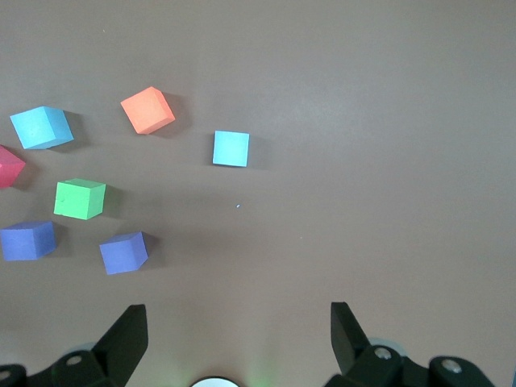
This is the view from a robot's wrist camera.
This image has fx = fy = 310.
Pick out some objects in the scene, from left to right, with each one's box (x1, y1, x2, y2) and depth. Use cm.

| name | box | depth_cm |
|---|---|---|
| blue cube | [0, 221, 56, 261] | 56.8 |
| pink cube | [0, 145, 26, 189] | 57.2 |
| blue cube | [10, 106, 73, 149] | 54.1 |
| green cube | [54, 179, 106, 220] | 56.0 |
| blue cube | [100, 231, 148, 275] | 57.5 |
| orange cube | [121, 87, 175, 135] | 54.1 |
| blue cube | [213, 131, 250, 167] | 55.6 |

